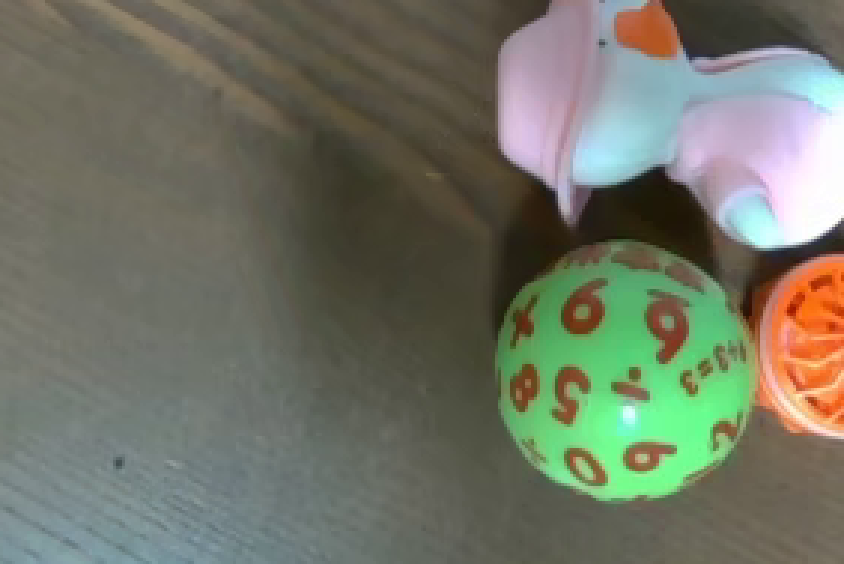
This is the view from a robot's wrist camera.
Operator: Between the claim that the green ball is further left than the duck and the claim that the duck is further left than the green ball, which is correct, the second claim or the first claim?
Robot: the first claim
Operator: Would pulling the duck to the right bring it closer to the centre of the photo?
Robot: no
